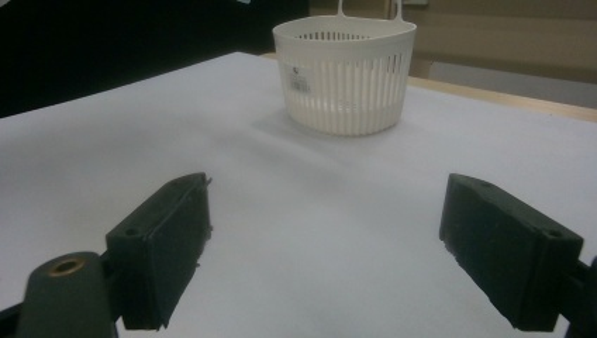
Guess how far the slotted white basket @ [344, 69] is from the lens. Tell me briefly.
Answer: That's 0.294 metres.
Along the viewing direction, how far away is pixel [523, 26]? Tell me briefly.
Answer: It's about 1.320 metres away.
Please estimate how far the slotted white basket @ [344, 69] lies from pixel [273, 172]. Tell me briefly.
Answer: It comes to 0.120 metres.
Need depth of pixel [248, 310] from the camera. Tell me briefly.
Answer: 0.178 metres or so.
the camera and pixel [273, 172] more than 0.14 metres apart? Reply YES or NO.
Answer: YES.
